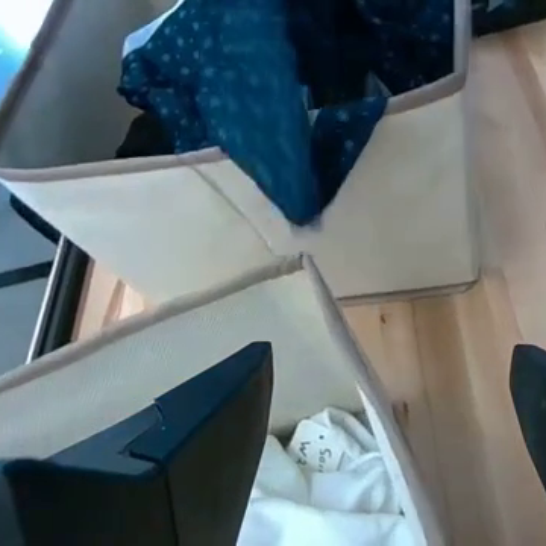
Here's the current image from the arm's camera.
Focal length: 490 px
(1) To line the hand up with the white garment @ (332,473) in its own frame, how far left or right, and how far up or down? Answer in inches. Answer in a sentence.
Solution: To line the gripper up with the white garment @ (332,473) in its own frame, it should move 0.8 in to the left and 6.7 in down.
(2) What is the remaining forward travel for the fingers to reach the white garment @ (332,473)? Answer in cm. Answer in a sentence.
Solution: The approach depth from the fingertips to the white garment @ (332,473) is about 15.6 cm.
